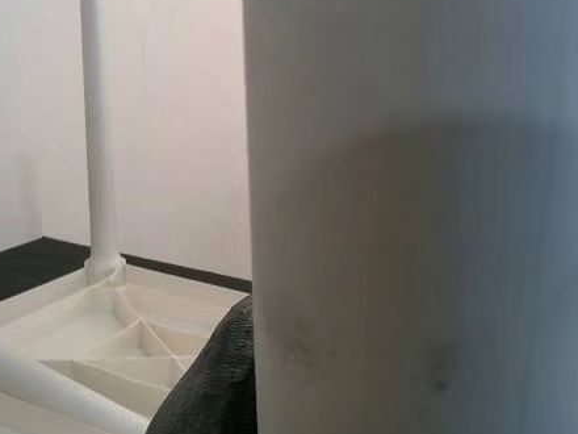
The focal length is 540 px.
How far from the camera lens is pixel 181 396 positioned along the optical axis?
6.8 cm

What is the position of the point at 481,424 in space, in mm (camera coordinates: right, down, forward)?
(22, 24, 59)

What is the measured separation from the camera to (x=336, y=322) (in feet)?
0.199

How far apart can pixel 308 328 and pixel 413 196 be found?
2.0 centimetres

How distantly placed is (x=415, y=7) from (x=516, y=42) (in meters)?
0.010

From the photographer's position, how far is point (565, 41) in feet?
0.166

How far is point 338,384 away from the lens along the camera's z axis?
62 millimetres

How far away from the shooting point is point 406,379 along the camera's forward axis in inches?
2.33

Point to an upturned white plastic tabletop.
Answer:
(88, 350)

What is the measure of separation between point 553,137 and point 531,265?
13 millimetres

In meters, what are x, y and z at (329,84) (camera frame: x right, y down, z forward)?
(0.004, -0.014, 0.056)

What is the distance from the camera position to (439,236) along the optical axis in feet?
0.180

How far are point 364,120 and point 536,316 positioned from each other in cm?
2.8

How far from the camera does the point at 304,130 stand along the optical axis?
59 millimetres

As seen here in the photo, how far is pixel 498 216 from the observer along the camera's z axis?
0.177ft
